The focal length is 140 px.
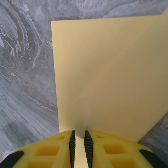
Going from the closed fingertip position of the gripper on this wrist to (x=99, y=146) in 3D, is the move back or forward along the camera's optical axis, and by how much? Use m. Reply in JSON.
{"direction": "back", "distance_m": 0.027}

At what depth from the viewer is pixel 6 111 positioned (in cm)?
17.2

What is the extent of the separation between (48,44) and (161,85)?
2.73 inches

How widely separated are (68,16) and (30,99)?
8.4 centimetres

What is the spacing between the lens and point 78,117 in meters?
0.094

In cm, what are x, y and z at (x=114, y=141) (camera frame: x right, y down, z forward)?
(1.6, 3.0, 7.1)

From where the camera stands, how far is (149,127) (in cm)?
6.6

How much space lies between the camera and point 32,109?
129mm

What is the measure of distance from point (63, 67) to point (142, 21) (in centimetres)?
5.1

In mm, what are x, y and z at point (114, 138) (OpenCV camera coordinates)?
(16, 30, 75)

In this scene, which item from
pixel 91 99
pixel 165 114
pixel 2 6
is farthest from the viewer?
pixel 2 6

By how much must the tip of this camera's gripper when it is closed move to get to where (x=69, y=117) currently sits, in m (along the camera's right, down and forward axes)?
(-0.010, -0.011, 0.006)

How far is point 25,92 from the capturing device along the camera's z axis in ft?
0.414

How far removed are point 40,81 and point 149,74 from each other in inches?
3.11

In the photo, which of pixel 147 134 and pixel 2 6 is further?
pixel 2 6

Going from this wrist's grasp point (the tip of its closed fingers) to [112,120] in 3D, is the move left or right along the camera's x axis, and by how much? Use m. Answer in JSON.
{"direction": "right", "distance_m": 0.017}

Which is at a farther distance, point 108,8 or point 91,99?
point 91,99

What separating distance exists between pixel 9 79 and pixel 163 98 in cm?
13.7

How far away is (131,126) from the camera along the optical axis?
0.071 meters

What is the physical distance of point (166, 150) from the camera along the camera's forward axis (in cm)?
6.5

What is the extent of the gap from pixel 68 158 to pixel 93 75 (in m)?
0.044

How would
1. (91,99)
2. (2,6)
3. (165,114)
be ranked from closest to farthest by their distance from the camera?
(165,114)
(91,99)
(2,6)

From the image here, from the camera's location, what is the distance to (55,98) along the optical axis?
102 millimetres

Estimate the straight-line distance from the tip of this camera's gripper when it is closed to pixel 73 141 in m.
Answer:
0.007

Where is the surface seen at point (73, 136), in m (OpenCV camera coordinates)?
(-0.007, 0.033, 0.086)

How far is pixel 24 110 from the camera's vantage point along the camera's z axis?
0.140 metres
